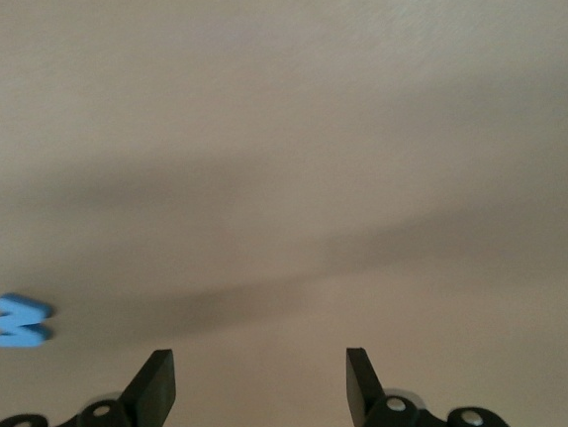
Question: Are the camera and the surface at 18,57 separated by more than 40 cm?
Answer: no

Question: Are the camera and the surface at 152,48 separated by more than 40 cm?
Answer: no

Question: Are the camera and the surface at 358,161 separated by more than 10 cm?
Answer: yes

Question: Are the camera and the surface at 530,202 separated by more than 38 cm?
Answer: no

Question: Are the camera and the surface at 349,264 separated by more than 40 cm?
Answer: no

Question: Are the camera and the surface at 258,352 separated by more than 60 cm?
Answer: no

